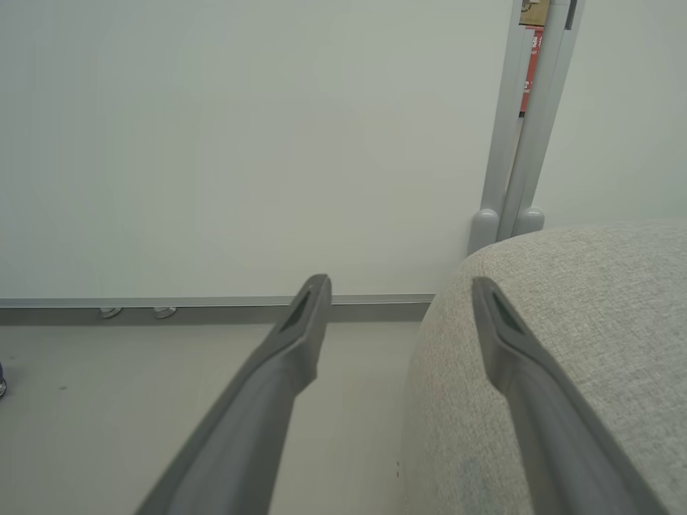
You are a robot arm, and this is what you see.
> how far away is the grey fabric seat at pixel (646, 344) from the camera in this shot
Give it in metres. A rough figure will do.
0.13 metres
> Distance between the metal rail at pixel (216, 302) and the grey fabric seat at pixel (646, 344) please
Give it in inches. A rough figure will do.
24 inches
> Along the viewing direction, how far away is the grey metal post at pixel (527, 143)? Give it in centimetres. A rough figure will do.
45 centimetres
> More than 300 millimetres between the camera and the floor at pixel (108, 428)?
yes
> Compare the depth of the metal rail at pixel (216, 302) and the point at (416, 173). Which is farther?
the metal rail at pixel (216, 302)
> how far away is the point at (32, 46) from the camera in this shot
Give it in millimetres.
454 millimetres
